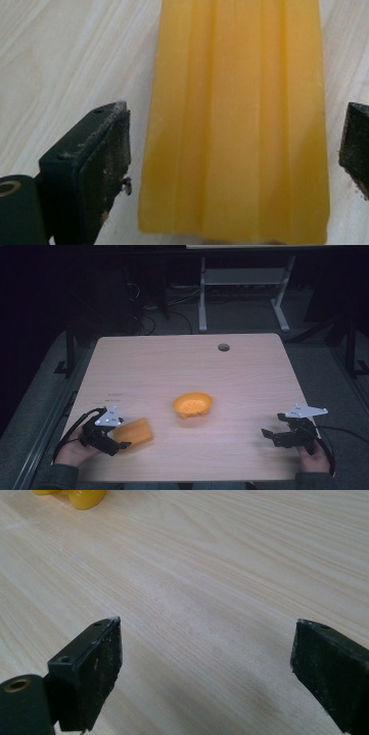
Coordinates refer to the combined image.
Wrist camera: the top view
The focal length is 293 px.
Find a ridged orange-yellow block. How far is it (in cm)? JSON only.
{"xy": [237, 115], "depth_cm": 11.4}
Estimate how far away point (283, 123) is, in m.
0.11
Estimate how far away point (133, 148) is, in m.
0.15
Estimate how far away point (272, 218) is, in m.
0.10
